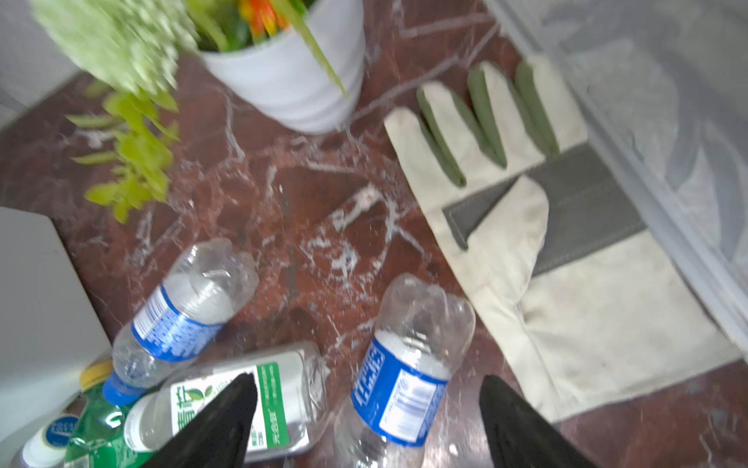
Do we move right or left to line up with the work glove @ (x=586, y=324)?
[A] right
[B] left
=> [A] right
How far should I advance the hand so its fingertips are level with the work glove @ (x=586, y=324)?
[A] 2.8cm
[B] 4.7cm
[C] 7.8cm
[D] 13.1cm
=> [C] 7.8cm
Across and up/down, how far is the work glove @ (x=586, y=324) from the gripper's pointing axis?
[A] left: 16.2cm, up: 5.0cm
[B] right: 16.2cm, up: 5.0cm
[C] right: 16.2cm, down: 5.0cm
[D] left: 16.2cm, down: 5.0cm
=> [C] right: 16.2cm, down: 5.0cm
